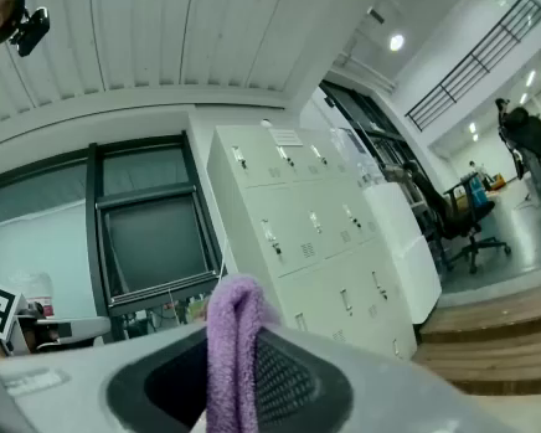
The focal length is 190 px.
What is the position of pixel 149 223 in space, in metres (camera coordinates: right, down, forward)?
(-1.026, 0.055, 1.386)

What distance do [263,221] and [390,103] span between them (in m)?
6.827

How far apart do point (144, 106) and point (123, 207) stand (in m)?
1.000

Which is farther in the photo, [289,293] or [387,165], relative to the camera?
[387,165]

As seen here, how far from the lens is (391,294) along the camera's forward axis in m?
1.080

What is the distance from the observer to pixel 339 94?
4.506 metres

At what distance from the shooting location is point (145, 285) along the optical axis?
1.228m

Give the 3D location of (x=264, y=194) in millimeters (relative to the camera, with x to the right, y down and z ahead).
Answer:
(-27, -115, 962)

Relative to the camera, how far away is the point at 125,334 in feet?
3.184

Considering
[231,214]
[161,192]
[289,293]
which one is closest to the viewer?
[289,293]

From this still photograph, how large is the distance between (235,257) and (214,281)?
14.40 inches

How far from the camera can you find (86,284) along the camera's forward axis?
0.948 meters

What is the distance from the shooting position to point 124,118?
4.254ft

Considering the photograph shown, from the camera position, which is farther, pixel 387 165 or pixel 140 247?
pixel 387 165

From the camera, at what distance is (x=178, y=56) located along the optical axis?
1.300m

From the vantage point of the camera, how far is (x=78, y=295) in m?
0.891

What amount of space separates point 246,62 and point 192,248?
1.961 m

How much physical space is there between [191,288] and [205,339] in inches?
55.42

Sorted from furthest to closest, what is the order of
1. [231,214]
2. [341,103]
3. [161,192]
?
[341,103] → [161,192] → [231,214]

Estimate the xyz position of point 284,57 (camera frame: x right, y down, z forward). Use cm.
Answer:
(22.3, -174.2, 176.0)

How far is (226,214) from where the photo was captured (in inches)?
45.76

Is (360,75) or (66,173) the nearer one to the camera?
(66,173)

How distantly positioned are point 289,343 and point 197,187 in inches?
66.53
